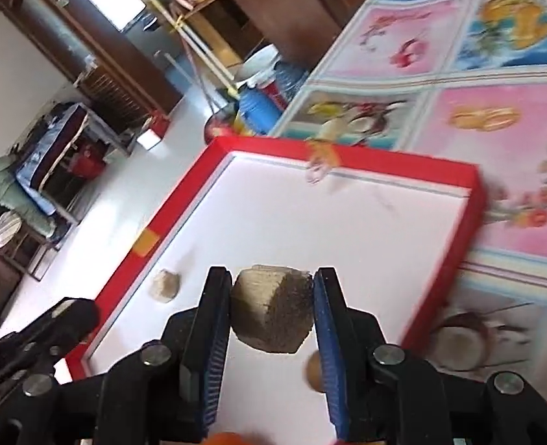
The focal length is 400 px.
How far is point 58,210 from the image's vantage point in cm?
335.4

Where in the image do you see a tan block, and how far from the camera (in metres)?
[272, 308], 0.114 metres

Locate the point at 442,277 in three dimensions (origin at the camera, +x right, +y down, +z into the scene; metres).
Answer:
(0.080, 0.028, 0.177)

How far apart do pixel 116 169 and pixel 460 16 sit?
3751mm

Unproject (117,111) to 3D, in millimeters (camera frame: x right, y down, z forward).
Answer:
(-1727, -1187, 4039)

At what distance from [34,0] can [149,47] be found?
1.516 metres

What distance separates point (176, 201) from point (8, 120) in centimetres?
493.6

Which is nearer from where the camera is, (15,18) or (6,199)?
(6,199)

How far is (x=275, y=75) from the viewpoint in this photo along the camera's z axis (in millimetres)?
1632

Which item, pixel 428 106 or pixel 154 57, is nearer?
pixel 428 106

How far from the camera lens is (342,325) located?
96 mm

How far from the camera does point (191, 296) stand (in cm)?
30.4

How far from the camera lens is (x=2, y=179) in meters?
3.092

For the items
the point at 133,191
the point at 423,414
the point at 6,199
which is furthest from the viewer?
the point at 6,199

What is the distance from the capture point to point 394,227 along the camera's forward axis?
0.762ft

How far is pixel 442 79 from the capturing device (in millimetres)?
286

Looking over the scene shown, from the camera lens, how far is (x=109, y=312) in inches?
13.63

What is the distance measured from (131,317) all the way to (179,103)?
361.1 cm
